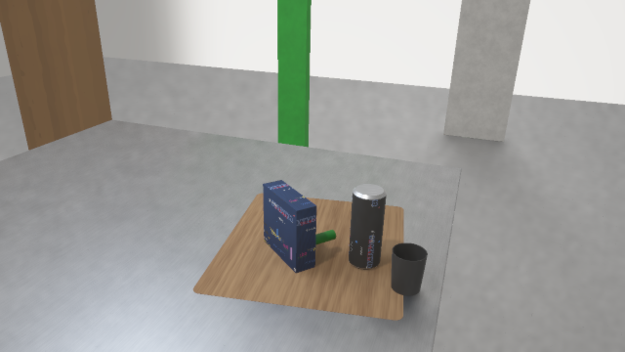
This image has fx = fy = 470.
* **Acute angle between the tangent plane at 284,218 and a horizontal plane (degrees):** 90°
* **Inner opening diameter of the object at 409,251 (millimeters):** 50 mm
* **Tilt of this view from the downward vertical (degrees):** 67°
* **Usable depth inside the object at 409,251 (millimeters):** 56 mm
